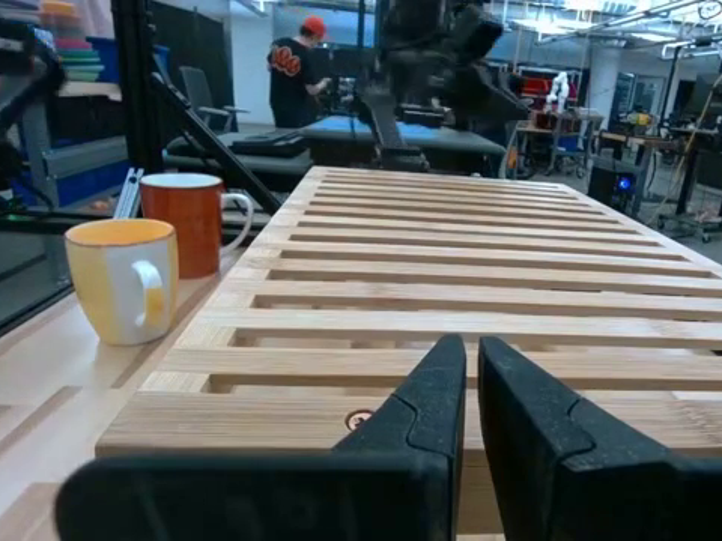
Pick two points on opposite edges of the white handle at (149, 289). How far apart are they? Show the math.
Physical size: about 6.1 cm
Edge pixels: (147, 261), (152, 326)
Size in the image = sqrt((152 - 147)^2 + (326 - 261)^2) = 65 px
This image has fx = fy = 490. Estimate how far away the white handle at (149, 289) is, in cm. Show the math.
Distance from the camera = focal length * physical size / size in the image = 490 * 6.1 / 65 = 46.0 cm
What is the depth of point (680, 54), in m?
4.396
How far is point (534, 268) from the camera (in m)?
0.249
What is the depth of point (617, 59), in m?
4.602
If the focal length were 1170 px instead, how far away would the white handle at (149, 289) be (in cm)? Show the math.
Distance from the camera = focal length * physical size / size in the image = 1170 * 6.1 / 65 = 109.8 cm
